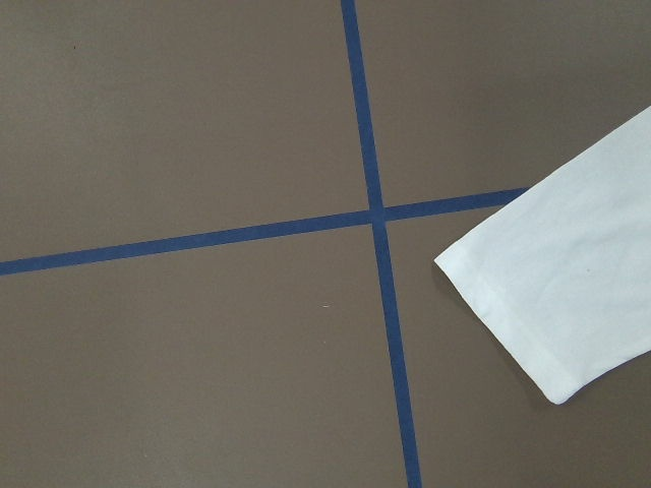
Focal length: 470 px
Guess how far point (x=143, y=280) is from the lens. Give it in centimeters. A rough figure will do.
Estimated at 35 centimeters.
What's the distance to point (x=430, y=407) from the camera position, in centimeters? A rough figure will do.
Looks like 33 centimeters.
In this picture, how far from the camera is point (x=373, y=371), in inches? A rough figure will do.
Maybe 13 inches.
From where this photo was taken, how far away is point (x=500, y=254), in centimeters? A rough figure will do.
Estimated at 32 centimeters.
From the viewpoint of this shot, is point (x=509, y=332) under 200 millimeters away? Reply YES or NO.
NO.
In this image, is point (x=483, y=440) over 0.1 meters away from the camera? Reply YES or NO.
YES.
